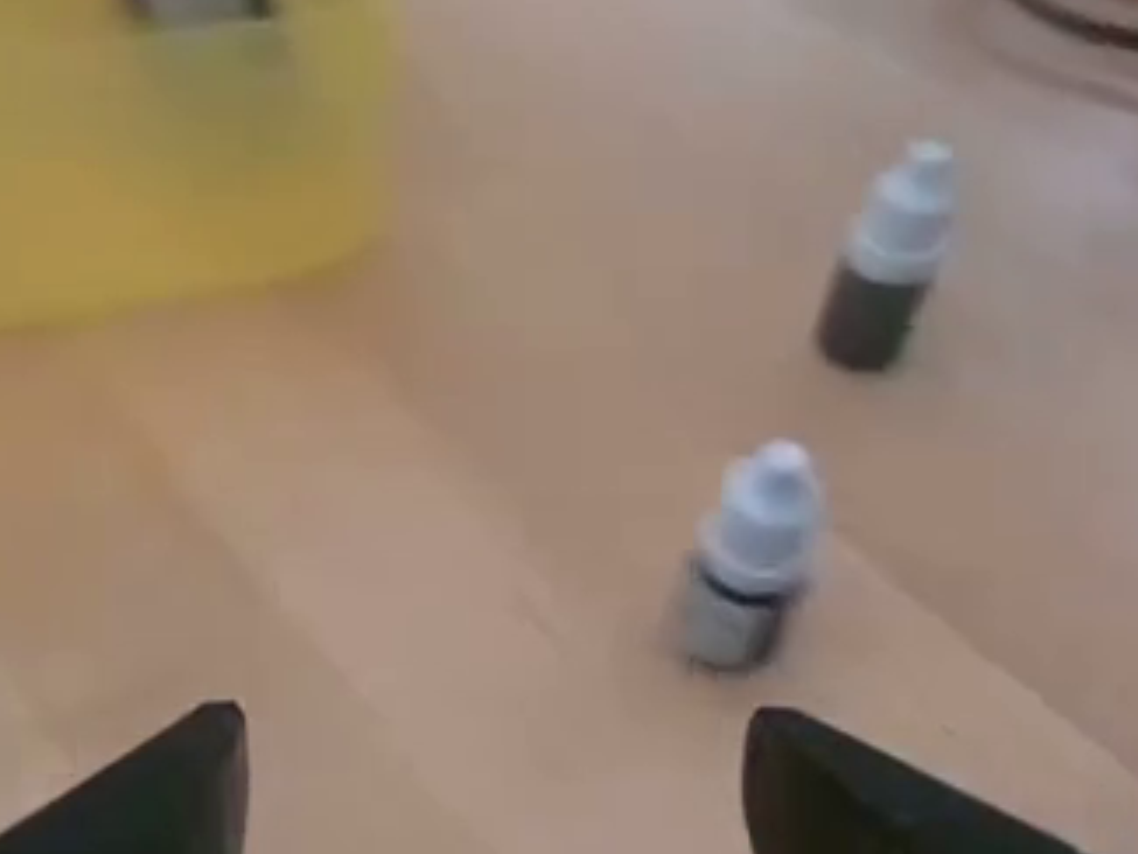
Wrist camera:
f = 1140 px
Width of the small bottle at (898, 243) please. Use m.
The small bottle at (898, 243) measures 0.017m across.

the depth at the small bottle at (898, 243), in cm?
The small bottle at (898, 243) is at a depth of 21.5cm.

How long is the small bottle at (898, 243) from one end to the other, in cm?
At full length, the small bottle at (898, 243) measures close to 4.7cm.

